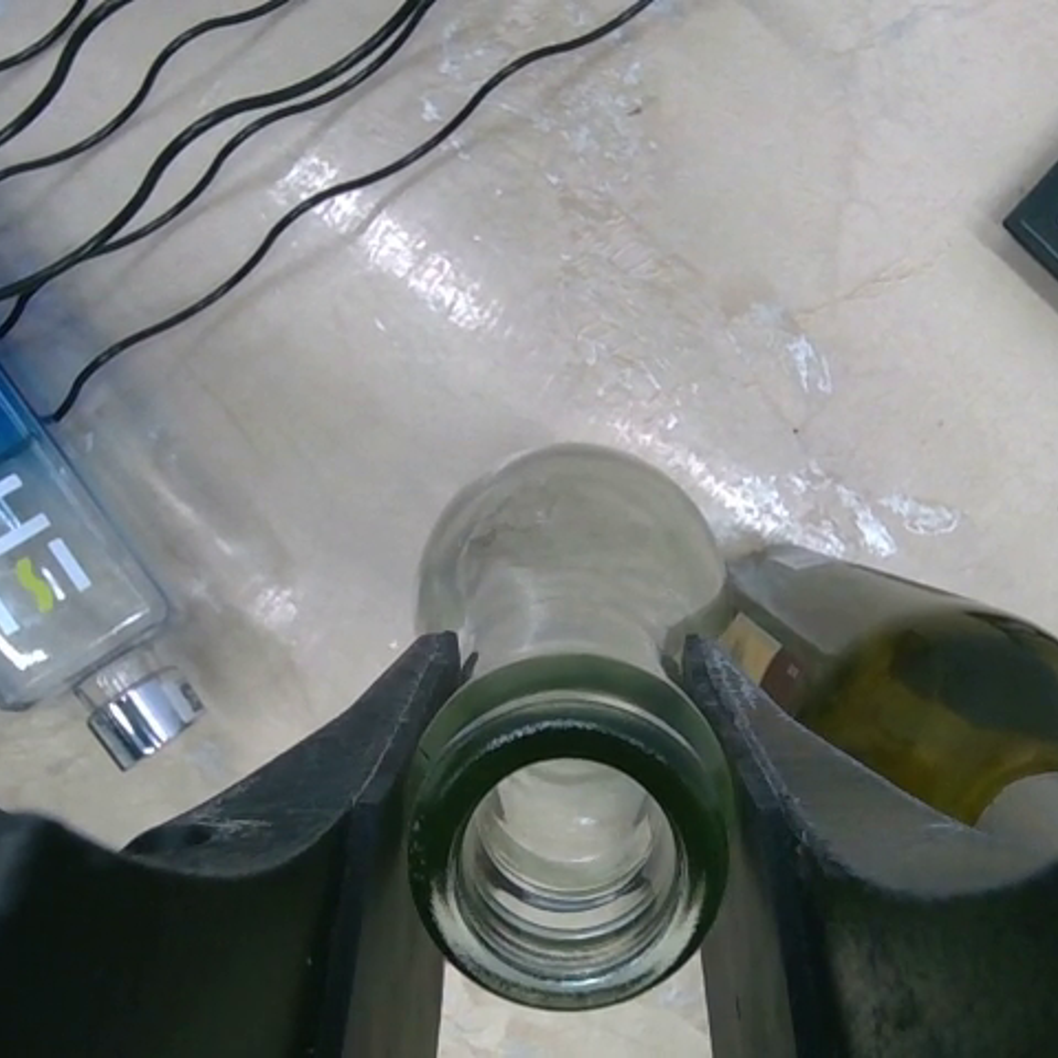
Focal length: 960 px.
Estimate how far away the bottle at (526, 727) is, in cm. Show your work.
Real span: about 2.9 cm
Opposite edges: (428, 727), (710, 727)
Span in the image = 710 - 428 = 282 px
Depth = focal length * real span / span in the image = 960 * 2.9 / 282 = 9.9 cm
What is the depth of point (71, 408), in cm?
37.5
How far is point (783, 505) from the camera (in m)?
0.381
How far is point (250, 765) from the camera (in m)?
0.387
